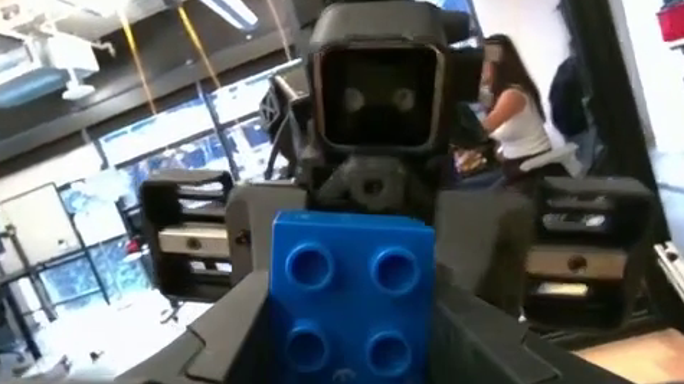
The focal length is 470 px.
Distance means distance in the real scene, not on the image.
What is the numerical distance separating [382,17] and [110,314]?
516.8 centimetres

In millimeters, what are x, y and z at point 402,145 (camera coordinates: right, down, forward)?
(23, -18, 188)

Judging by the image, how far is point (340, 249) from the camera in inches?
3.48

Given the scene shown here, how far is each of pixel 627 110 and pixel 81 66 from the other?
467.3 cm

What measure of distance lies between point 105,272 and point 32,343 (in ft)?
2.947

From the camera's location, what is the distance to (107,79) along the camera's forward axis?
14.545 ft

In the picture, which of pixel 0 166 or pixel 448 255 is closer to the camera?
pixel 448 255

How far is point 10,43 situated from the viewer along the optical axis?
12.025 ft

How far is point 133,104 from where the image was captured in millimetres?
4455

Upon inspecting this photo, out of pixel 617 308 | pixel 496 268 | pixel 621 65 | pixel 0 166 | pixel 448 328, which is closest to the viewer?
pixel 448 328

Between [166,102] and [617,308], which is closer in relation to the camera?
[617,308]

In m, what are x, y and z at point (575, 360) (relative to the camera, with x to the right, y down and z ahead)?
(0.032, 0.023, 0.066)

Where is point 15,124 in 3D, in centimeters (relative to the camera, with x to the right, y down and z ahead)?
(-326.9, -68.2, 439.5)

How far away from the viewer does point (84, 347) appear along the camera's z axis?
393.7 cm

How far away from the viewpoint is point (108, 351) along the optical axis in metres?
3.681

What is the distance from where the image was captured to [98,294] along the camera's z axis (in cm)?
446.3

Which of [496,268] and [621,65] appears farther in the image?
[621,65]

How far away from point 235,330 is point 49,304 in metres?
5.090

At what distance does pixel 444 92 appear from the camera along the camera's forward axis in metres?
0.175

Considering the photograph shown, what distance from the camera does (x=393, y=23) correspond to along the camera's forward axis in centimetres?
17.0

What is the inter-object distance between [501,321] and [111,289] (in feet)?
16.687

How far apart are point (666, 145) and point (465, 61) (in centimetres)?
445.8

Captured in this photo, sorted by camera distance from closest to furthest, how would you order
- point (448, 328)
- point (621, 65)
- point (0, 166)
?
point (448, 328), point (621, 65), point (0, 166)
